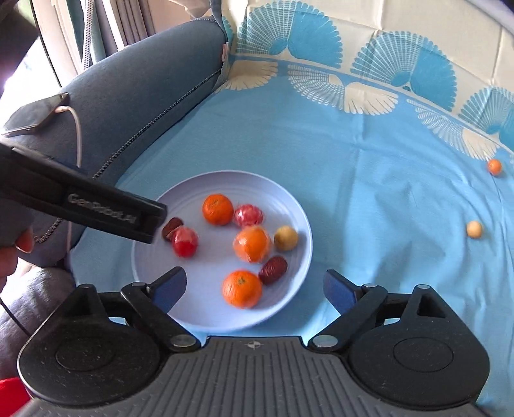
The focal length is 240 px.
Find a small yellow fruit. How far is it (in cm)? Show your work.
Position in the image: (286, 236)
Opposite edges: (286, 225), (286, 251)
Apparent size = 251 - 225 = 26 px
Physical size: about 2.7 cm
Depth = focal length * physical size / apparent size = 240 * 2.7 / 26 = 24.9 cm
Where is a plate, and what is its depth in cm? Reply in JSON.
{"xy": [202, 309], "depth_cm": 22.5}
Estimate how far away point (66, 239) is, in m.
0.252
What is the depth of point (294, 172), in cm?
33.9
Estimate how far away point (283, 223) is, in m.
0.274
